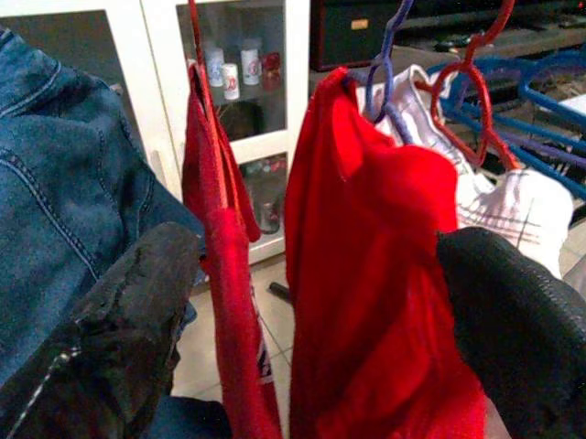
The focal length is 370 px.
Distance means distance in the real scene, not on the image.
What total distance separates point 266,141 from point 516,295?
89.1 cm

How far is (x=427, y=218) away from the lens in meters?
0.179

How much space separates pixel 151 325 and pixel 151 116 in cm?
80.1

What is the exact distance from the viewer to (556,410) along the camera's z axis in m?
0.061

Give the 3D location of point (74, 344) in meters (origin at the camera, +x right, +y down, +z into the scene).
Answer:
(-0.034, 0.020, 0.058)

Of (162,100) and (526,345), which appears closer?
(526,345)

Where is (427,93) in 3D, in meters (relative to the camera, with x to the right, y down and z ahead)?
(0.104, -0.095, 0.287)

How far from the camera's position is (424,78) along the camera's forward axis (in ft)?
0.932

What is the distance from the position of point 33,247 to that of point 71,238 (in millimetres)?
23

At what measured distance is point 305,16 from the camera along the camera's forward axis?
2.691ft

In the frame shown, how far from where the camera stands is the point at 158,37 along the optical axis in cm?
70.9

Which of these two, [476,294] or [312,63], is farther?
[312,63]

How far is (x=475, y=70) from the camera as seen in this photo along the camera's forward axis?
0.744ft

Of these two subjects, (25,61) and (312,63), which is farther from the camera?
(312,63)

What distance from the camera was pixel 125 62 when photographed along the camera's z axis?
0.711 m

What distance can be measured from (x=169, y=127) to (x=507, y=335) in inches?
32.66

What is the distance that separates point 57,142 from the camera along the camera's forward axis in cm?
22.6

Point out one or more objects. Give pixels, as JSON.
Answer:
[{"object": "red garment", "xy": [366, 275]}]
